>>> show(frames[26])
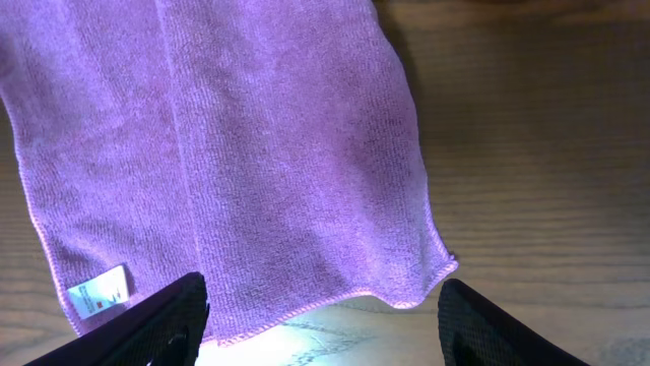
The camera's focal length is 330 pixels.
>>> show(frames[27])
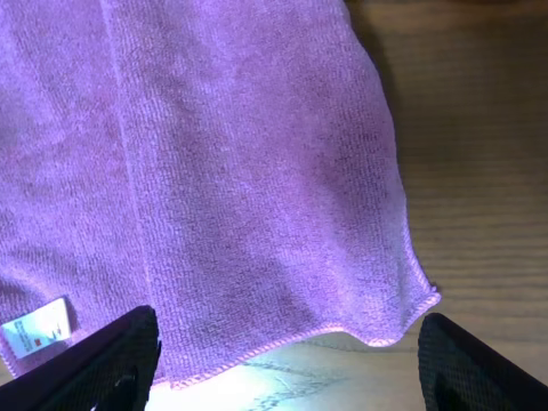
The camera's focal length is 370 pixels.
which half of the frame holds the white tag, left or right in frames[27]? left
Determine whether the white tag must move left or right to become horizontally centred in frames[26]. right
